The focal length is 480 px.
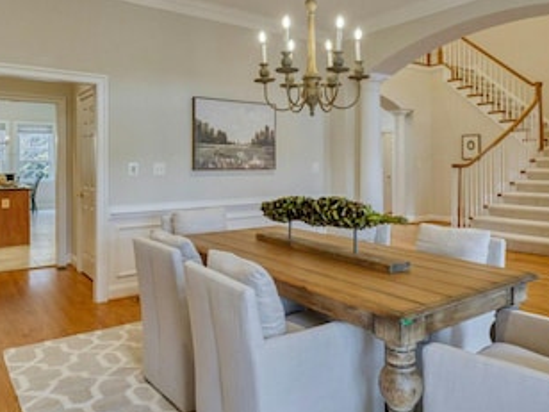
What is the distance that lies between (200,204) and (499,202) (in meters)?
4.64

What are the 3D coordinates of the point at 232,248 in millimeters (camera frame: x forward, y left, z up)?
(2952, 234, -236)

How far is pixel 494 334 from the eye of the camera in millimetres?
2263

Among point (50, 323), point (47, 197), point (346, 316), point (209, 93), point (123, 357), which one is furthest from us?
point (47, 197)

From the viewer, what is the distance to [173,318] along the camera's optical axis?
2526mm

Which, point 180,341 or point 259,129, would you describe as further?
point 259,129

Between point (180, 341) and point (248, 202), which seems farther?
point (248, 202)

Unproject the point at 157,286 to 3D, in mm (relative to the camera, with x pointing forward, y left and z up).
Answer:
(2606, 584, -393)

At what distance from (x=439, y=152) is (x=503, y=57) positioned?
2.31 metres

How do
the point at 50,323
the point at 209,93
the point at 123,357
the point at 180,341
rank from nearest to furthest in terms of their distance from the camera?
the point at 180,341, the point at 123,357, the point at 50,323, the point at 209,93

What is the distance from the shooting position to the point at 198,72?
15.7ft

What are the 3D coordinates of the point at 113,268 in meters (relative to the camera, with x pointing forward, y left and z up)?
(4.58, 1.42, -0.53)

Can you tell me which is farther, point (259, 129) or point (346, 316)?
point (259, 129)

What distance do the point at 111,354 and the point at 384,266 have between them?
81.2 inches

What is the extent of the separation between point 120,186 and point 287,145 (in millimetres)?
1869

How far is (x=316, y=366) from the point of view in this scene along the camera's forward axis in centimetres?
185

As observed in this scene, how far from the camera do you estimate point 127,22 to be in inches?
172

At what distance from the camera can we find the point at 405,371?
5.63 ft

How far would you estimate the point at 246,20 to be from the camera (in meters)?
4.95

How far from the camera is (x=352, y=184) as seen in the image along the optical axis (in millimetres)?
5652

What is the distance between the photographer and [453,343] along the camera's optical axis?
2311 mm

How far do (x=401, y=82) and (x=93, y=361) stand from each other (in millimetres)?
7335

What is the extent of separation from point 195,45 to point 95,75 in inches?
40.2
